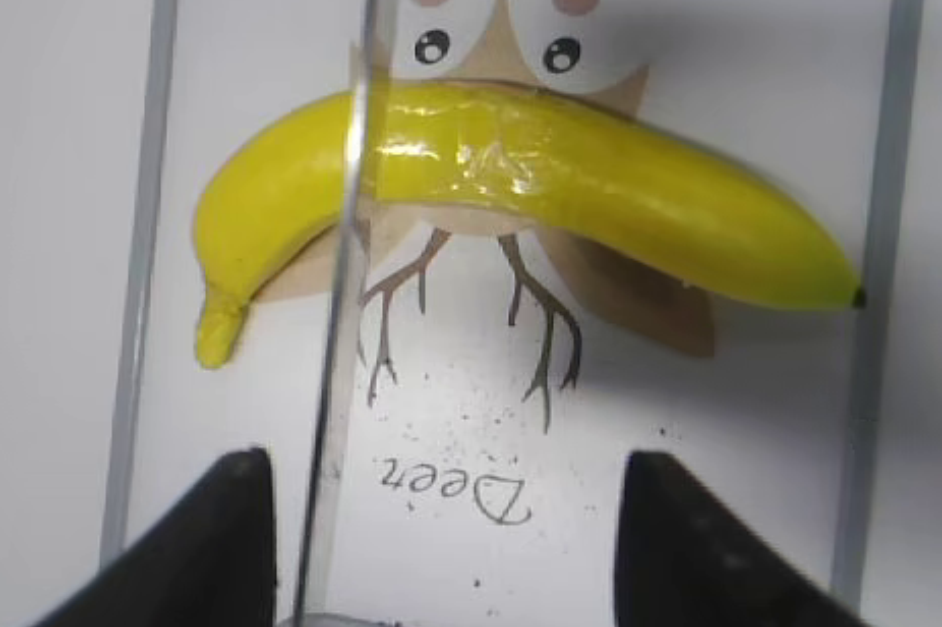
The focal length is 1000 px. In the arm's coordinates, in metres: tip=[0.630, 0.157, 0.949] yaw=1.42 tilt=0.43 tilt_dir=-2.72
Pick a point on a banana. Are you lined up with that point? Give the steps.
Banana: pixel (595, 174)
Going straight down, the gripper lands at: (580, 374)
Offset right in the image ≈ 0.006 m
Offset up in the image ≈ 0.055 m
Image right, in the arm's axes = (cos(yaw), sin(yaw)) = (cos(1.42), sin(1.42)) = (0.150, 0.989)
Image up, in the arm's axes = (-sin(yaw), cos(yaw)) = (-0.989, 0.150)
Move = offset right * image right + offset up * image up = 0.006 * (0.150, 0.989) + 0.055 * (-0.989, 0.150) = (-0.053, 0.014) m
New position = tip + move = (0.630, 0.157) + (-0.053, 0.014) = (0.577, 0.171) m
Length of the move = sqrt((-0.053)^2 + 0.014^2) = 0.055 m
Lined up (within 0.02 m)? 0.055 >= 0.02, so no
